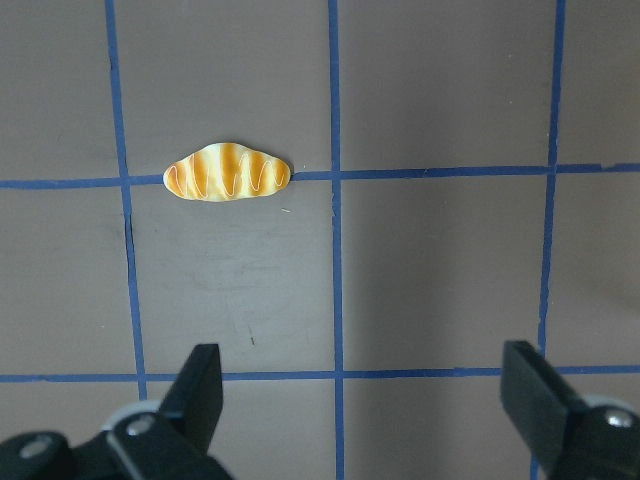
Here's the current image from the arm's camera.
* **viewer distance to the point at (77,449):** 9.9 centimetres
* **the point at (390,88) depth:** 49.6 centimetres
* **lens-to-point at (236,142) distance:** 50.6 centimetres
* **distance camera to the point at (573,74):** 49.4 centimetres
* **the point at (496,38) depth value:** 48.8 centimetres
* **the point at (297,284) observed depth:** 53.4 centimetres
